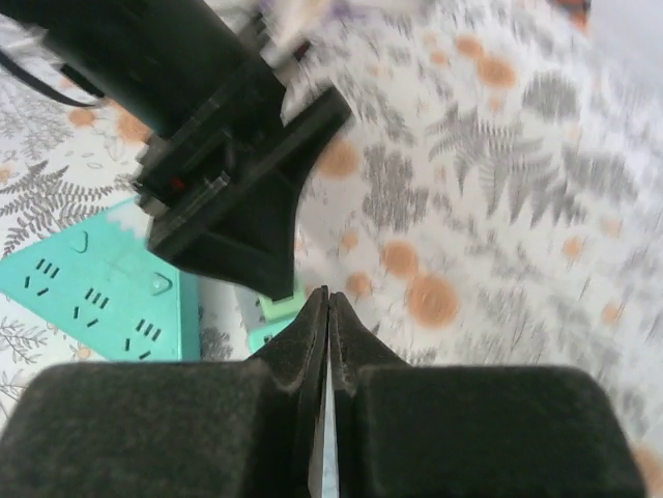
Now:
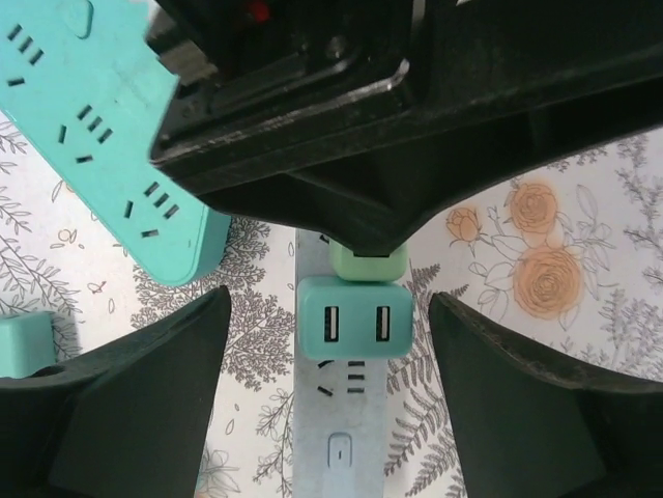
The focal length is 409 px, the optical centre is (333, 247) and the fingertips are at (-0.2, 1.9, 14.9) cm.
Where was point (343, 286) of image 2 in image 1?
[273, 324]
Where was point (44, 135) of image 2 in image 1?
[64, 318]
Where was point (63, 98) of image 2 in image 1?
[74, 290]
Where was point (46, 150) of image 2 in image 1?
[67, 327]
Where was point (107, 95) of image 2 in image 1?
[102, 278]
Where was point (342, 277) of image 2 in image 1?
[270, 319]
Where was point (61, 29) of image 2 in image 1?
[69, 251]
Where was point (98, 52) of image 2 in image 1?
[93, 256]
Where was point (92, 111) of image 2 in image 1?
[94, 291]
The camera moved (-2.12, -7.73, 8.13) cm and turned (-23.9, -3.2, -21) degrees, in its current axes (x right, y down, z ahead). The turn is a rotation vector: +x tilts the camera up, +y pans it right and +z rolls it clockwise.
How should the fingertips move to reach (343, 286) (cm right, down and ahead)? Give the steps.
Match in image 1: (273, 324)
Lens distortion: small
Without the rotation = (273, 324) rotated by (23.9, 3.2, 21) degrees = (303, 132)
Shift in y = 132 − 286 = -154 px
Pixels from centre = 132 − 247 = -115 px
Depth = (focal length × move down − pixels from centre × move ahead) / shift = (409 × (-7.73) − (-115) × 8.13) / (-154) = (-3161.57 − (-934.95)) / (-154) = -2226.62 / (-154) = 14.5 cm
Right of the camera = (x − centre x) × depth / focal length = (343 − 333) × 14.5 / 409 = 0.4 cm
Down from the camera = (y − centre y) × depth / focal length = (286 − 247) × 14.5 / 409 = 1.4 cm
From the fingertips = (right, down, depth) − fingertips = (0.4, 1.4, 14.5) − (-0.2, 1.9, 14.9) = (0.6, -0.5, -0.4) cm
Between the fingers? yes
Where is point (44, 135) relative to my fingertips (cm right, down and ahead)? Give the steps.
Match in image 1: (64, 318)
Lens distortion: small
Without the rotation = (64, 318) rotated by (23.9, 3.2, 21) degrees = (103, 47)
Shift in y = 47 − 135 = -88 px
Pixels from centre = 47 − 247 = -200 px
Depth = (focal length × move down − pixels from centre × move ahead) / shift = (409 × (-7.73) − (-200) × 8.13) / (-88) = (-3161.57 − (-1626)) / (-88) = -1535.57 / (-88) = 17.4 cm
Right of the camera ≈ -12.5 cm
Down from the camera ≈ -4.8 cm
From the fingertips = (right, down, depth) − fingertips = (-12.5, -4.8, 17.4) − (-0.2, 1.9, 14.9) = (-12.3, -6.7, 2.5) cm
Between the fingers? no
